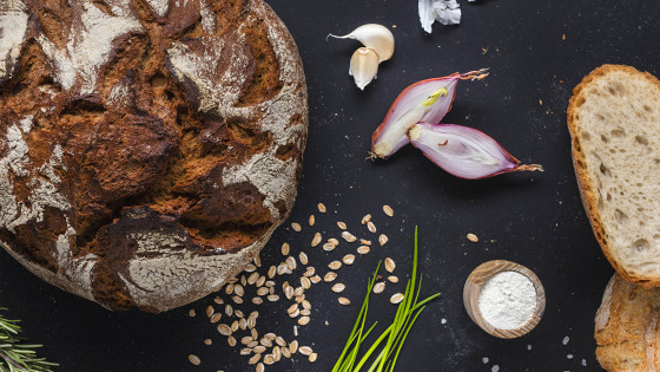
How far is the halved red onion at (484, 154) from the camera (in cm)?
79.9
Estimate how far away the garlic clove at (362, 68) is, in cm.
79.8
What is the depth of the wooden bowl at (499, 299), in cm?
78.8
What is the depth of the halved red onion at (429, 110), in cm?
79.8
